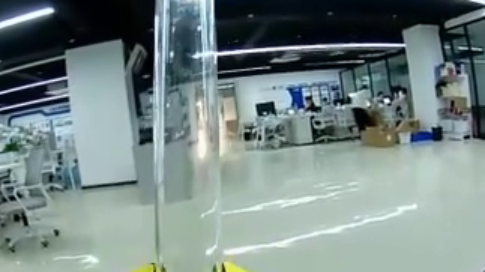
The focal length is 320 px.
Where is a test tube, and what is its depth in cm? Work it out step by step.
Position in the image: (185, 63)
Edge pixels: (154, 207), (219, 205)
Apparent size = √((219 − 154)² + (207 − 205)²) = 65 px
Physical size ≈ 2.1 cm
Depth = focal length × physical size / apparent size = 320 × 2.1 / 65 = 10.3 cm
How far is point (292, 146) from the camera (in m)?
5.75
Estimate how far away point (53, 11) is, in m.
3.38
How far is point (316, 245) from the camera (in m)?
2.14
